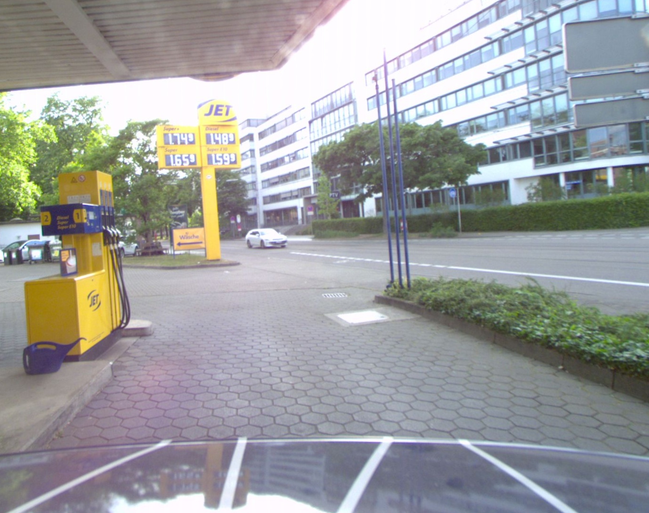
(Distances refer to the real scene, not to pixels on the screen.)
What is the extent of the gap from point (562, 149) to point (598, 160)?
2630 millimetres

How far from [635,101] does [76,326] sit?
818 cm

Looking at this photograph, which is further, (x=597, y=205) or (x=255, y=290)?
(x=597, y=205)

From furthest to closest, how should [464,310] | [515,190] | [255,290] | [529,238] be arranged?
1. [515,190]
2. [529,238]
3. [255,290]
4. [464,310]

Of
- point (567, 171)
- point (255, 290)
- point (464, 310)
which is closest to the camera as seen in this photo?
point (464, 310)

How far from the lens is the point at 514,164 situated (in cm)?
4021

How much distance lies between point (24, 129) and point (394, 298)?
127ft

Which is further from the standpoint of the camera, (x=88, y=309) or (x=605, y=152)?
(x=605, y=152)

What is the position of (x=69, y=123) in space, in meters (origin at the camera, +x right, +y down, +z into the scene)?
(-35.17, -18.14, 52.58)

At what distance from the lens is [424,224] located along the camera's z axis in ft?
126

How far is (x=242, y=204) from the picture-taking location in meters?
65.6

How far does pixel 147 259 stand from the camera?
23.5 metres

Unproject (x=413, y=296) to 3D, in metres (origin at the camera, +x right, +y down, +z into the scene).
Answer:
(1.49, 0.70, 8.33)

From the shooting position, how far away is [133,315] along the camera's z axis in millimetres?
8497

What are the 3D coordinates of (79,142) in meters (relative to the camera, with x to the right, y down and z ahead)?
(-32.30, -14.89, 50.78)

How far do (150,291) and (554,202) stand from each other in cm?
2580

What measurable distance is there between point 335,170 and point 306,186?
92.1 ft

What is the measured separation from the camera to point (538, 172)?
3868cm

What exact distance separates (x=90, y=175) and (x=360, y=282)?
1929 centimetres

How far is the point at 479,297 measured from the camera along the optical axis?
6.96m

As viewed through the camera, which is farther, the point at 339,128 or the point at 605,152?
the point at 339,128

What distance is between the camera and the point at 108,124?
54.4 meters

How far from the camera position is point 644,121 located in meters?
7.14
